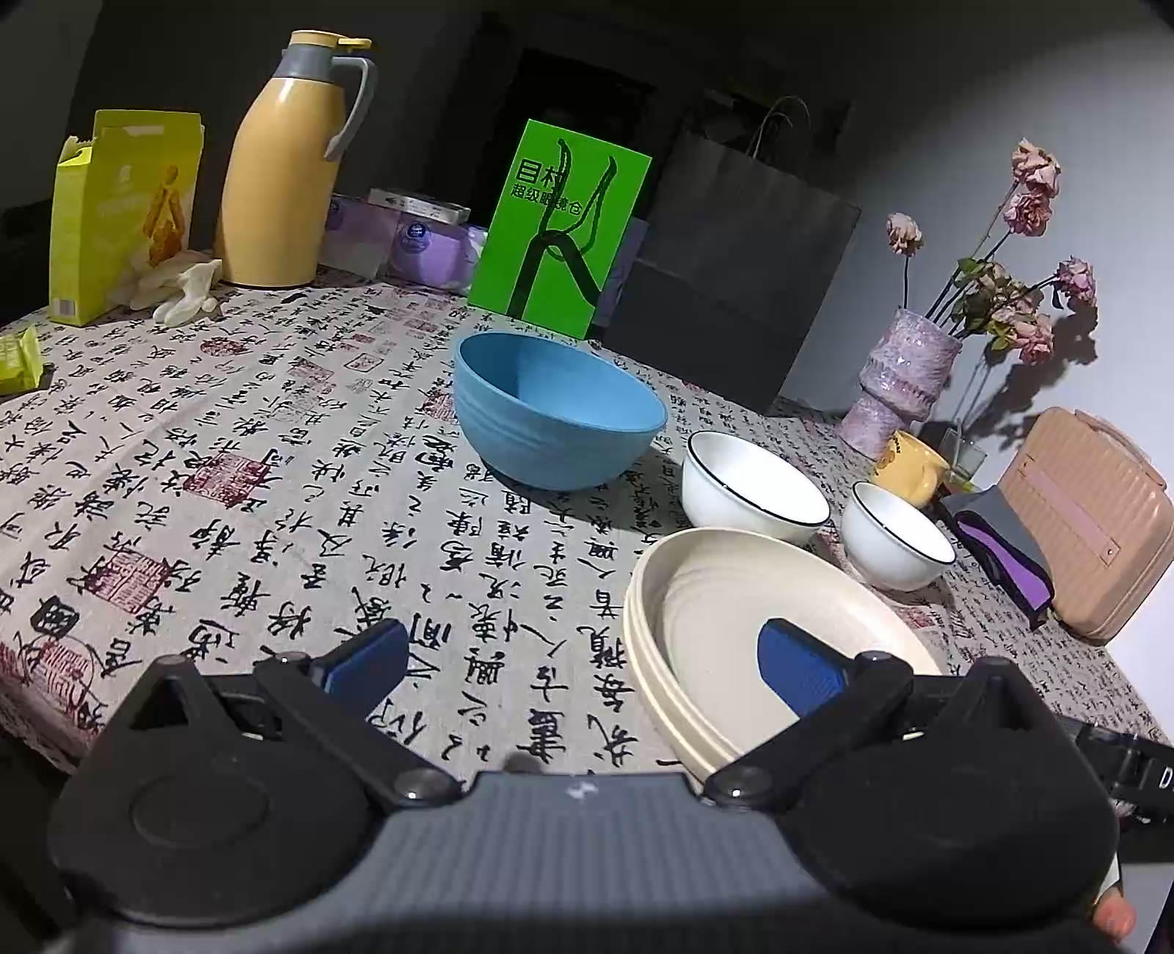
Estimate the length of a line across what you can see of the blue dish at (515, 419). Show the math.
True size ≈ 12.7 cm
Edge pixels: (454, 384), (646, 448)
Size in pixels = √((646 − 454)² + (448 − 384)²) = 202 px
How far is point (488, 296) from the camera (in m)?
0.720
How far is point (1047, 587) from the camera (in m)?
0.499
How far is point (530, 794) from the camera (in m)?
0.058
